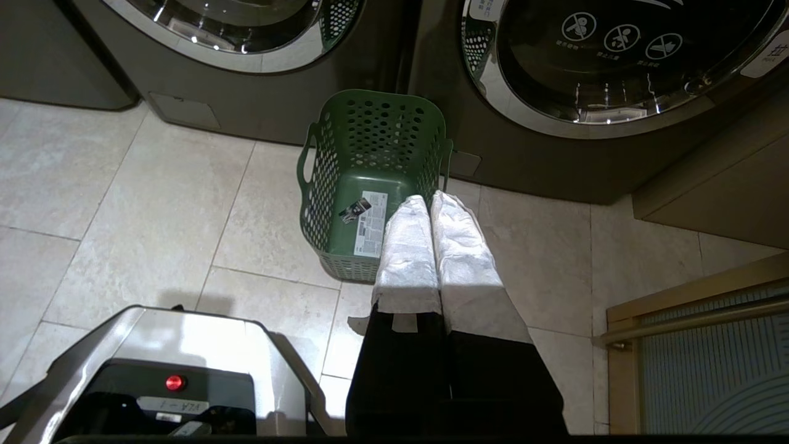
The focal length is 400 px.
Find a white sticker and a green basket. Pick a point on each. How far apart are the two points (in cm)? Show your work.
White sticker: at (373, 216), depth ≈ 112.6 cm
Green basket: at (379, 130), depth ≈ 100.6 cm
Difference in the image plane ≈ 21.8 cm
Depth difference = 112.6 - 100.6 = 12.0 cm
Straight-line distance = sqrt(difference in the image plane^2 + depth difference^2) = sqrt(21.8^2 + 12.0^2) = 24.9 cm
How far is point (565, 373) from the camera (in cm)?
101.5
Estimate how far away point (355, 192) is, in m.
1.150
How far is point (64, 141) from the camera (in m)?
1.127
